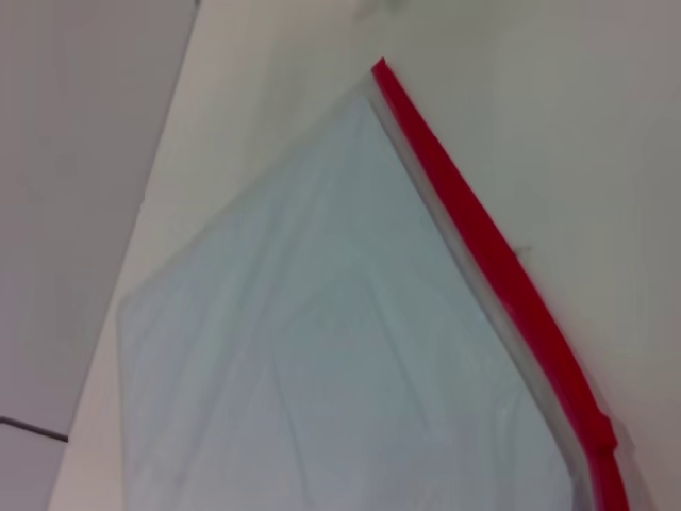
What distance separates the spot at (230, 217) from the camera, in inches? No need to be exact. 16 in
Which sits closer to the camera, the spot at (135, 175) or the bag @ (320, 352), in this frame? the bag @ (320, 352)
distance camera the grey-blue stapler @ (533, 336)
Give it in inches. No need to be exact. no grey-blue stapler in view
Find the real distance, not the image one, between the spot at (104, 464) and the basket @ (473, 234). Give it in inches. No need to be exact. basket not found
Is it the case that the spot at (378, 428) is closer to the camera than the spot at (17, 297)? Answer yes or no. yes
